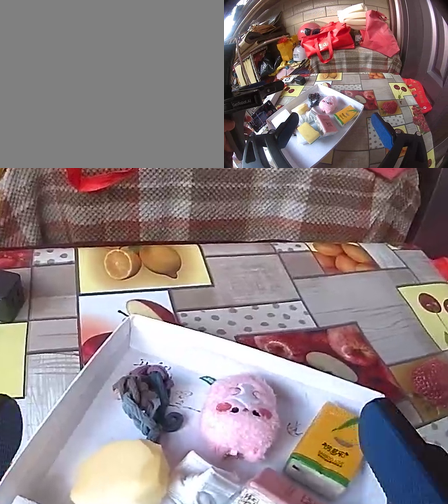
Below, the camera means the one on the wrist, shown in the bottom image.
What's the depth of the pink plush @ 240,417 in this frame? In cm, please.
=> approximately 29.5 cm
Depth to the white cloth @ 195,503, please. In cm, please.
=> approximately 24.8 cm
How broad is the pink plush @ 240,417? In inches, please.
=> approximately 2.4 in
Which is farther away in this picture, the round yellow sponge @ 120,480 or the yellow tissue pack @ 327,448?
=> the yellow tissue pack
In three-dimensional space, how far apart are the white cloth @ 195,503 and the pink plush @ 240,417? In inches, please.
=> approximately 2.9 in
